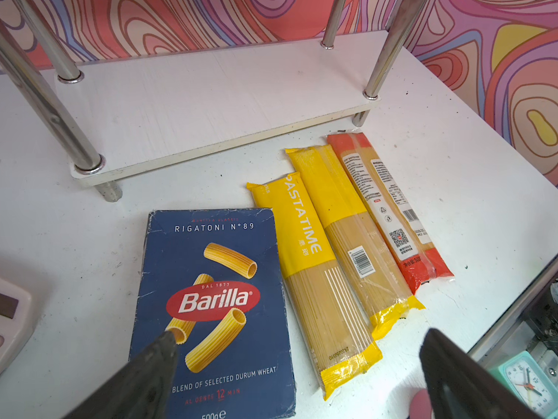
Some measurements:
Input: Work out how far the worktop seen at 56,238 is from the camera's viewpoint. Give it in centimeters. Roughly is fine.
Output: It's about 33 centimeters away.
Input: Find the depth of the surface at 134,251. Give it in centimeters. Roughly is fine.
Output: Close to 34 centimeters.
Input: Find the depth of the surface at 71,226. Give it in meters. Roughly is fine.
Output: About 0.34 meters from the camera.
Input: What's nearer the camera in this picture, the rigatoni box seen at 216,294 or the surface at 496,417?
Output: I'd say the surface at 496,417.
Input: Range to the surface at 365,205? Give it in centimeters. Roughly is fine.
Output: It's 40 centimeters away.
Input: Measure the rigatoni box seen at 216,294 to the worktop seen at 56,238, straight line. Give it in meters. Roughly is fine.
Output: That's roughly 0.23 meters.
